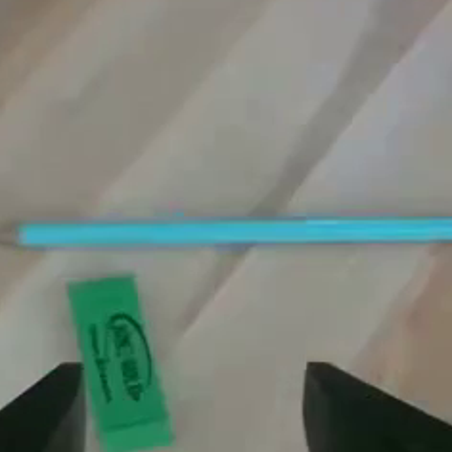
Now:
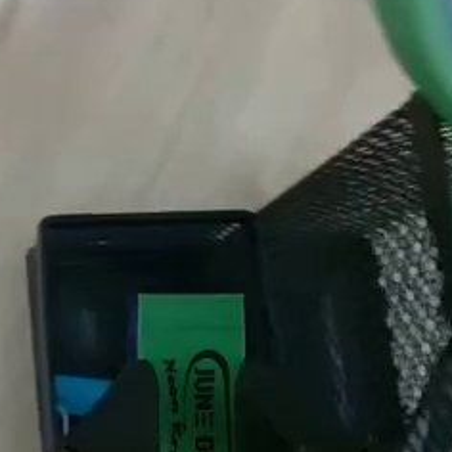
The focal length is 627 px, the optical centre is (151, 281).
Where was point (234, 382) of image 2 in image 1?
on the gripper
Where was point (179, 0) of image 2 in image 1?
out of view
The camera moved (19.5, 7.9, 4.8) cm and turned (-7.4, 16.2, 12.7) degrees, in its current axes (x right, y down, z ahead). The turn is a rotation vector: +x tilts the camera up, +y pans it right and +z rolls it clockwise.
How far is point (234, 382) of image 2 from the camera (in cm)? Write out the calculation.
In image 1: it moves with the camera, so can't triangulate
Estimated depth ~ 10.6 cm
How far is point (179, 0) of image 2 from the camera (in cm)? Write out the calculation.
In image 1: out of view, so can't triangulate
Estimated depth ~ 19.9 cm
